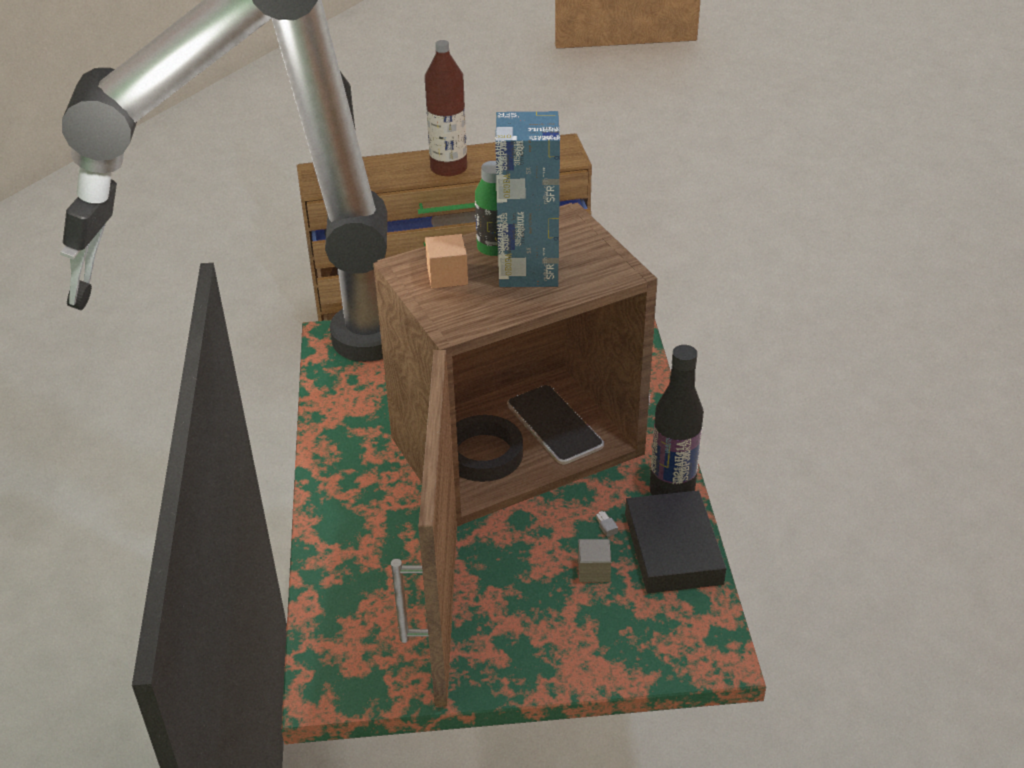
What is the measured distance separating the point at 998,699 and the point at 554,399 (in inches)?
44.48

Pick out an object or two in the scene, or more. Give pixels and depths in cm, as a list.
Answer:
- block (594, 560): 152.2 cm
- cap (81, 296): 181.0 cm

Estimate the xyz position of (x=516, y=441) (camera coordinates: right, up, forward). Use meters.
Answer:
(0.006, -0.077, 1.684)

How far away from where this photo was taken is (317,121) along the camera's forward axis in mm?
1642

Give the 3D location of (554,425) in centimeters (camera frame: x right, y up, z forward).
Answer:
(5.8, -5.7, 173.1)

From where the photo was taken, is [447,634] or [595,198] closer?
[447,634]

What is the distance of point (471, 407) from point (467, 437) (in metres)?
0.065

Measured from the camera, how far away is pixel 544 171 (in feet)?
4.644

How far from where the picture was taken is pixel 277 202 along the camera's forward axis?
11.955ft

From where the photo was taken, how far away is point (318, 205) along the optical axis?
2886mm

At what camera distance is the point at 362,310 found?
72.52 inches

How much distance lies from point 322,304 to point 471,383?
4.219ft

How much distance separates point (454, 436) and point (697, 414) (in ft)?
0.987

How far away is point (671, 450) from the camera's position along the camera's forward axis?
5.190ft

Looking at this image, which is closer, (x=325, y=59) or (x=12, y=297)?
(x=325, y=59)

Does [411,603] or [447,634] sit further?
[411,603]

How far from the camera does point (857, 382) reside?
299.3cm

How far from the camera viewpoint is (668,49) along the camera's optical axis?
4.363 m
